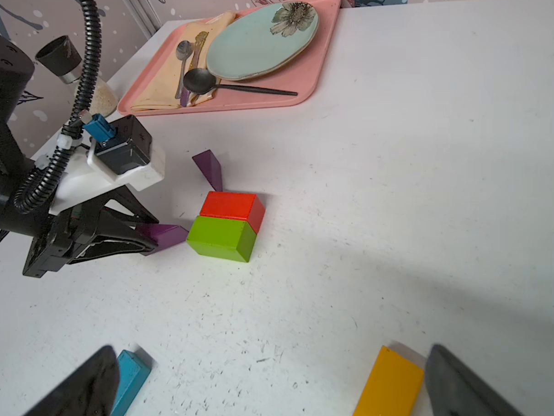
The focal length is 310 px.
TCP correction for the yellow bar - 0.07 m to the right, 0.12 m down.
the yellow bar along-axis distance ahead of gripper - 0.06 m.
